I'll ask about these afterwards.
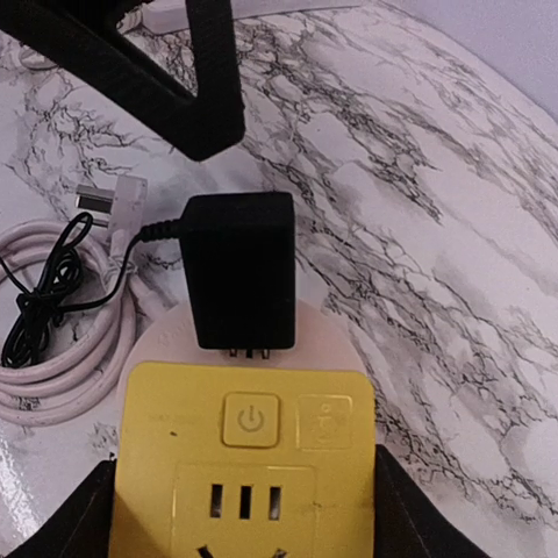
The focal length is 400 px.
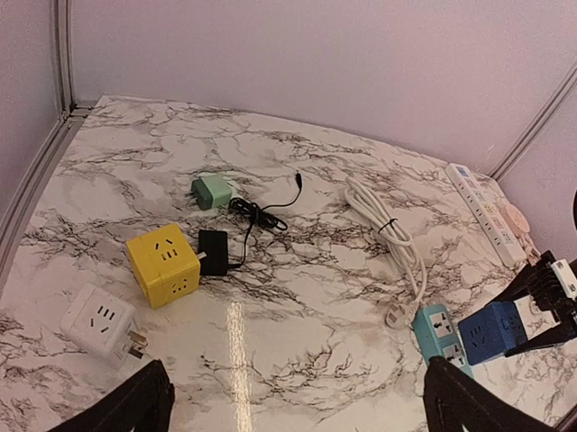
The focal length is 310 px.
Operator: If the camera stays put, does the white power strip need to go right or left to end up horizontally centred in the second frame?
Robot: left
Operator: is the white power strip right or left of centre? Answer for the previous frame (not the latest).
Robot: left
